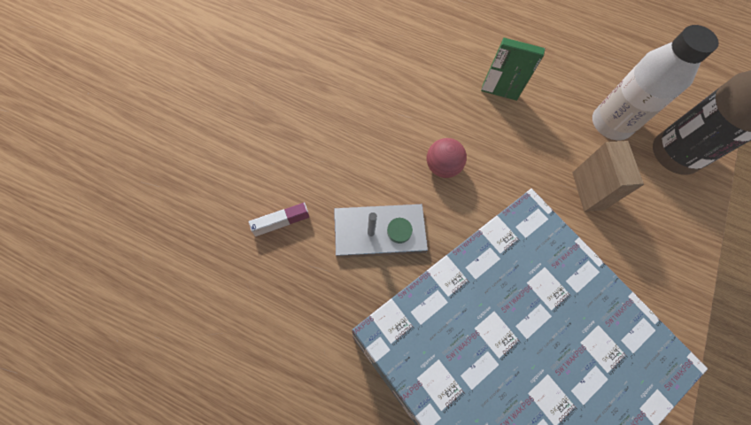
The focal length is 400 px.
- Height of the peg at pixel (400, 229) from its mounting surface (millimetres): 7
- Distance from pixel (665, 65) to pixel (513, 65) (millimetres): 130
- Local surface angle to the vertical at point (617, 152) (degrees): 90
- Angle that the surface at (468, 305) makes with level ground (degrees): 0
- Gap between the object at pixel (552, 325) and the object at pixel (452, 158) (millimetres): 61
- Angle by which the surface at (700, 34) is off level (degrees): 0
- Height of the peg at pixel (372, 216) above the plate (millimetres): 45
